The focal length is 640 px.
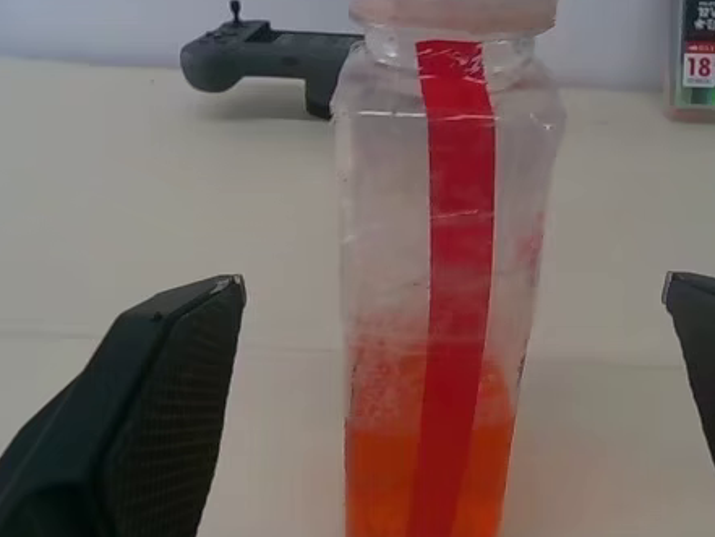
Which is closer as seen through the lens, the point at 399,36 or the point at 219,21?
the point at 399,36

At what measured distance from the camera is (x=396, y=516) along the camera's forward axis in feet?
0.529

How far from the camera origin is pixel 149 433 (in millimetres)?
70

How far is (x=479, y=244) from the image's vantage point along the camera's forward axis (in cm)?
12.2

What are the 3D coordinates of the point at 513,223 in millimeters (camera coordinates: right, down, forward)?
(30, -9, 120)

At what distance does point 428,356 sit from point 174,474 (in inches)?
2.77

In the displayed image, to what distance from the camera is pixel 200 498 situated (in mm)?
84

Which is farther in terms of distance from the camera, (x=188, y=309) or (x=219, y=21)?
(x=219, y=21)

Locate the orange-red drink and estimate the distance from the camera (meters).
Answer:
(430, 494), 0.156 meters

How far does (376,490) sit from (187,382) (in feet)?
0.301

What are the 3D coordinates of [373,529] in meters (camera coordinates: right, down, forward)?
(0.004, 0.066, 0.166)

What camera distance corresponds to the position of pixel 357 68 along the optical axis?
0.121 metres

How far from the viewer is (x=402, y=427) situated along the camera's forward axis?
0.480 ft

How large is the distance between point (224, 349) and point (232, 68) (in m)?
0.404

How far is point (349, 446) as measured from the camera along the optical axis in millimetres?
155

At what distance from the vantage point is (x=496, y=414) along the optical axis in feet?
0.472

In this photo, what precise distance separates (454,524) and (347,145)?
101mm
